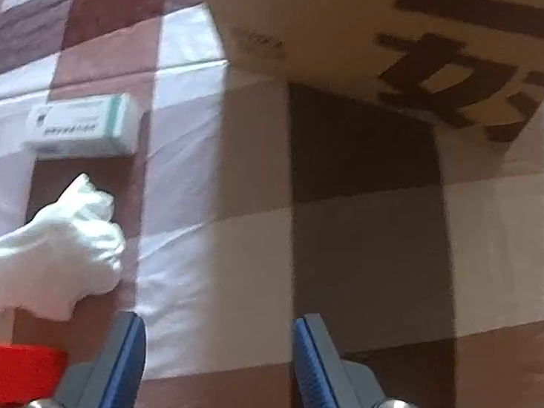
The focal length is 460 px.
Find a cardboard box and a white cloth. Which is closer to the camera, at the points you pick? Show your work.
Cardboard box: at (458, 23), depth ≈ 18.5 cm
White cloth: at (59, 260), depth ≈ 29.5 cm
Compare the depths: 18.5 < 29.5
Closer to the camera: cardboard box
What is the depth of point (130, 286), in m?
0.32
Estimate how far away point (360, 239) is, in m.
0.29
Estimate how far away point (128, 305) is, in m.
0.31
